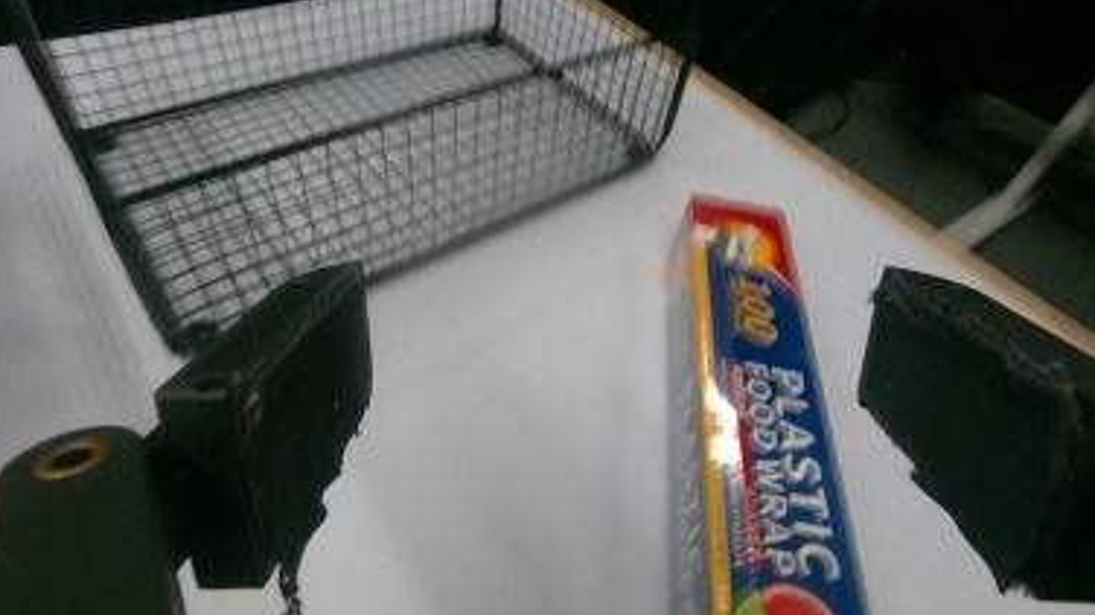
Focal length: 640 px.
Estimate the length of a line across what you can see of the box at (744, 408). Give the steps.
Real span ≈ 6.5 cm
Opposite edges: (671, 410), (822, 406)
Span in the image = √((822 − 671)² + (410 − 406)²) = 151 px
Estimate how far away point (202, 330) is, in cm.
30.2
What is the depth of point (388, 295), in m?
0.339
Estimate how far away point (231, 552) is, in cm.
6.6
